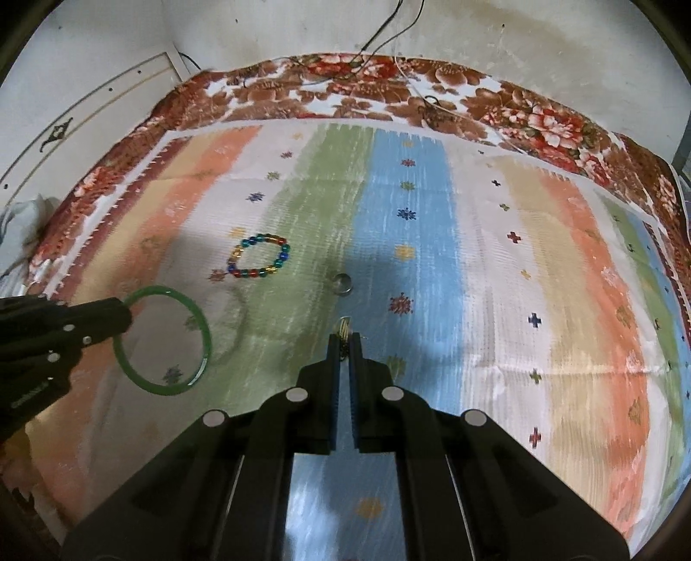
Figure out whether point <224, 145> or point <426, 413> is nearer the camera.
Looks like point <426, 413>.
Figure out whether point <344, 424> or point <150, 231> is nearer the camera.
Looks like point <344, 424>.
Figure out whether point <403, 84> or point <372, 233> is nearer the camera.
Looks like point <372, 233>.
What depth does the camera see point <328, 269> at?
Approximately 26.1cm.
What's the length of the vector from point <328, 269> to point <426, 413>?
Somewhere around 20.3cm.
